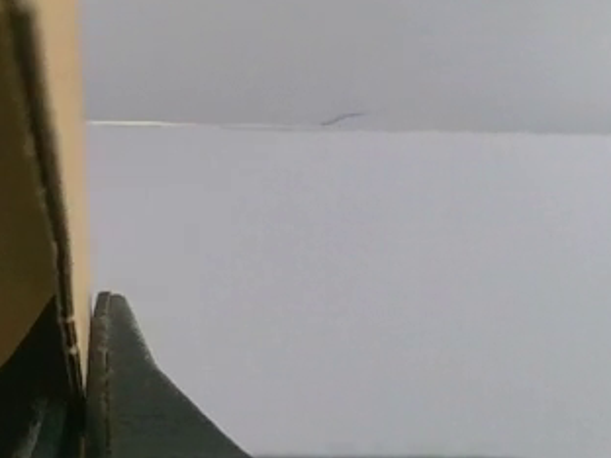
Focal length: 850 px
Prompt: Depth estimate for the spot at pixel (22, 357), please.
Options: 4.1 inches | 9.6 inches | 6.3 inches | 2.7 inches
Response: 4.1 inches

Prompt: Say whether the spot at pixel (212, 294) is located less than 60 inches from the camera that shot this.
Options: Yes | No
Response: Yes

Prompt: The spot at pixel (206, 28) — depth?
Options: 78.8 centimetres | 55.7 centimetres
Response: 78.8 centimetres

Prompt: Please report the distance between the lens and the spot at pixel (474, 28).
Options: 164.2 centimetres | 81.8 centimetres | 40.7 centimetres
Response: 81.8 centimetres

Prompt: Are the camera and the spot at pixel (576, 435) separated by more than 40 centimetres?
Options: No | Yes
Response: Yes

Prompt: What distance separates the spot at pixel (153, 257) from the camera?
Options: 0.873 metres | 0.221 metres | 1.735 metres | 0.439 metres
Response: 0.873 metres

